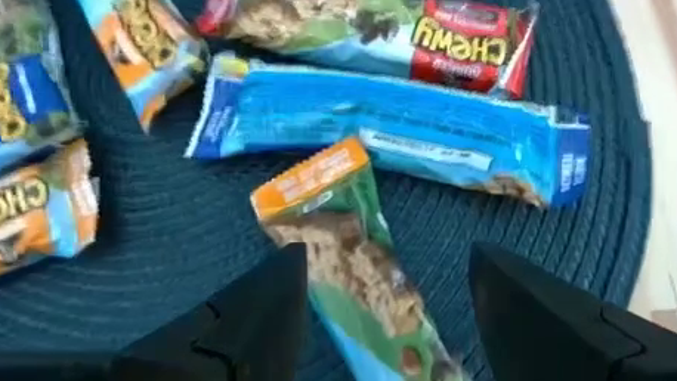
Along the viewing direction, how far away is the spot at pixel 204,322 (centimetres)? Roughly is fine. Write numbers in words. seven centimetres
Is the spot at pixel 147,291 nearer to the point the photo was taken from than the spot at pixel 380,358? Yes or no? no
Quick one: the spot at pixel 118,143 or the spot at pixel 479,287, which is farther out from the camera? the spot at pixel 118,143
